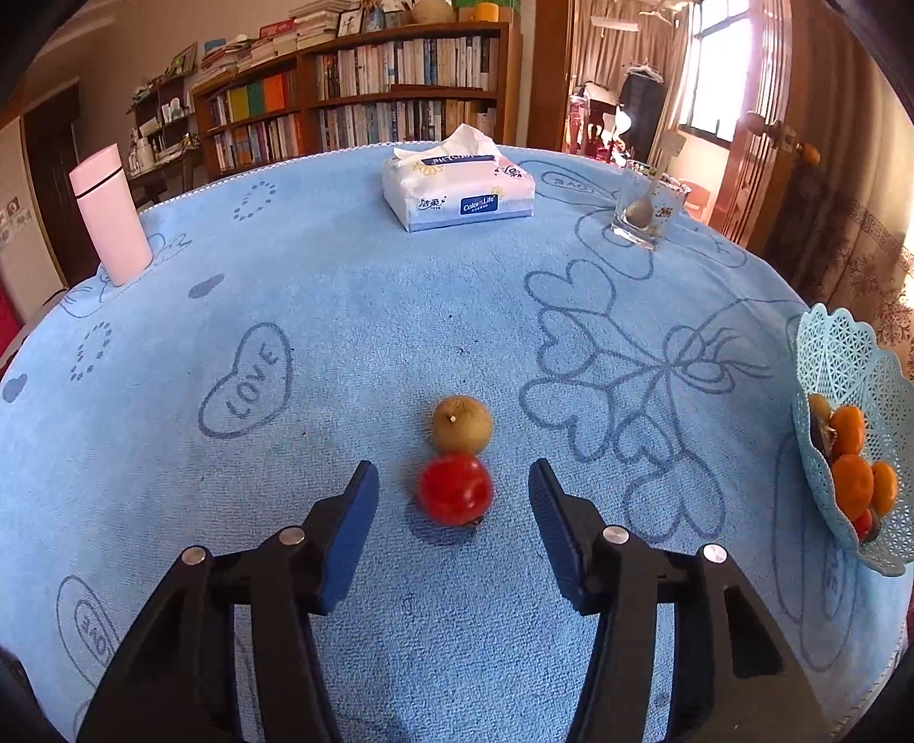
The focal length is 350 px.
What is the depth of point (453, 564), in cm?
12.1
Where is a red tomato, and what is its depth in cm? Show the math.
Location: (455, 483)
Opposite edges: (419, 489), (492, 489)
Apparent span = 492 - 419 = 73 px
Real span ~ 2.7 cm
Distance = focal length * real span / apparent span = 350 * 2.7 / 73 = 12.9 cm
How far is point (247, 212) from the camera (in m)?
0.311
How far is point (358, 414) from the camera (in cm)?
16.4
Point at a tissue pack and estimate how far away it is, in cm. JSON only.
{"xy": [461, 182], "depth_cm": 26.1}
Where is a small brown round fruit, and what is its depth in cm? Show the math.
Location: (461, 422)
Opposite edges: (432, 423), (492, 426)
Apparent span = sqrt((492 - 432)**2 + (426 - 423)**2) = 60 px
Real span ~ 2.5 cm
Distance = focal length * real span / apparent span = 350 * 2.5 / 60 = 14.6 cm
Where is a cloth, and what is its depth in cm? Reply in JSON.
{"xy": [620, 362], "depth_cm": 18.9}
